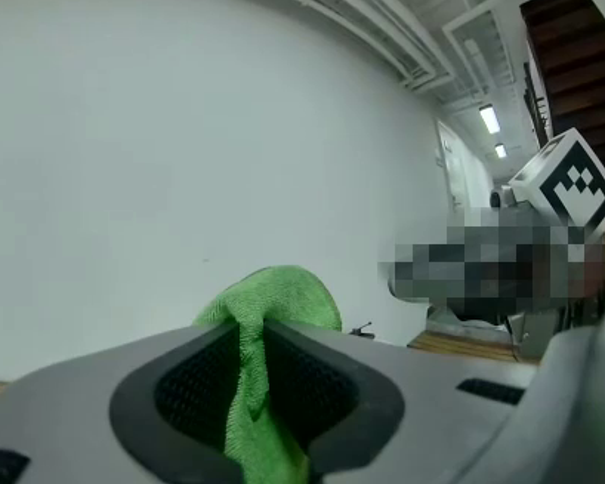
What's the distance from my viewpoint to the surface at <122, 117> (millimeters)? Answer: The surface at <122, 117> sits about 536 millimeters away.
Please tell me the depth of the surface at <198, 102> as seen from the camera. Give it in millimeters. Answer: Close to 717 millimeters.
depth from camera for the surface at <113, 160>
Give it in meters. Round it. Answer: Depth: 0.53 meters.
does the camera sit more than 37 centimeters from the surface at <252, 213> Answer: Yes
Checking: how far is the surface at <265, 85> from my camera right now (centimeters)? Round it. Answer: Approximately 92 centimeters.
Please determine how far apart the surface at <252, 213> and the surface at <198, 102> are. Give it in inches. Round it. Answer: 20 inches
